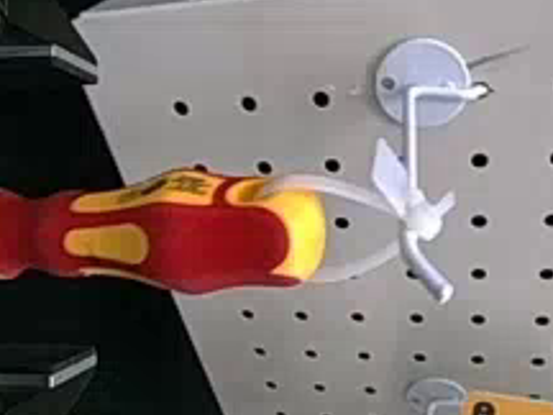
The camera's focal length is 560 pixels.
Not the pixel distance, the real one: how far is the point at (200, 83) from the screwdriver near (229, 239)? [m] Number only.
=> 0.104
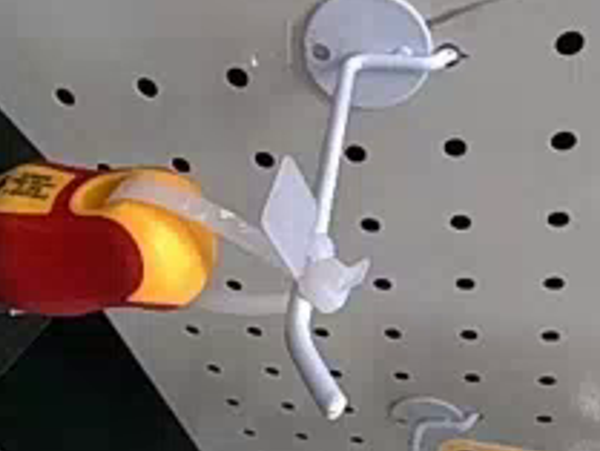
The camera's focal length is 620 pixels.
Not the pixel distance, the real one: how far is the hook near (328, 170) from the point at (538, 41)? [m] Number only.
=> 0.068
